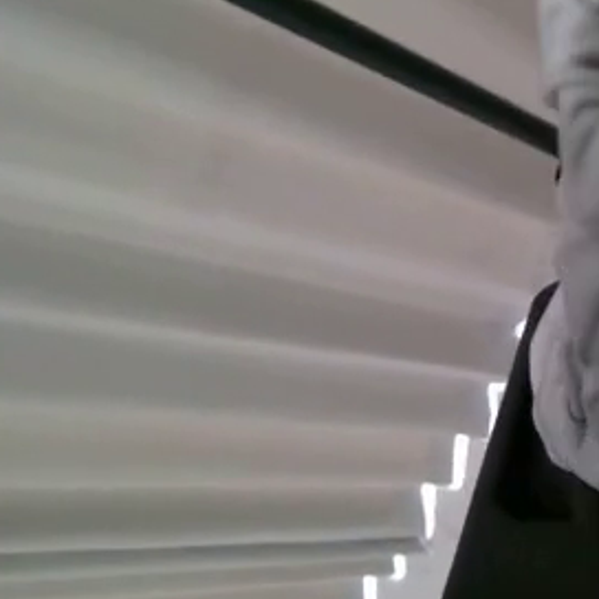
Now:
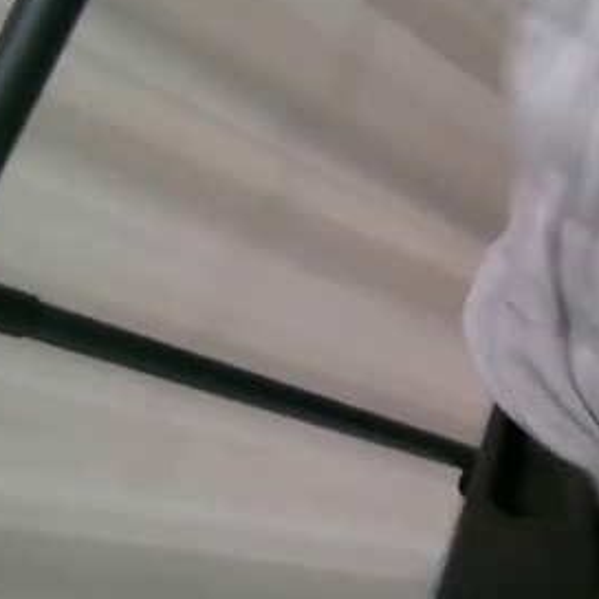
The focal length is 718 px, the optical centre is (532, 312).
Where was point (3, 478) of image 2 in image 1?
[79, 172]
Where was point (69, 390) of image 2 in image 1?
[132, 84]
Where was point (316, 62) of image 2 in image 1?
out of view
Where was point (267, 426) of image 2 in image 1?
[333, 138]
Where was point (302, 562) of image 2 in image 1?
[369, 280]
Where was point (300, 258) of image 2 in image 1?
out of view
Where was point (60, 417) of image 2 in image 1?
[127, 112]
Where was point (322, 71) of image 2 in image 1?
out of view
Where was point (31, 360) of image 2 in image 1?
[91, 45]
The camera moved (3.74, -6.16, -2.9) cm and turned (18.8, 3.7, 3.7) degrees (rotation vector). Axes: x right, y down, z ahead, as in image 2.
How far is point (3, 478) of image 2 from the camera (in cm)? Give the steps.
Same point in image 1: (79, 172)
Lens distortion: too large to triangulate
Estimated depth ≈ 94.2 cm
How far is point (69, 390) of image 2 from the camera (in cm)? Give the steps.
Same point in image 1: (132, 84)
Lens distortion: too large to triangulate
Estimated depth ≈ 95.6 cm
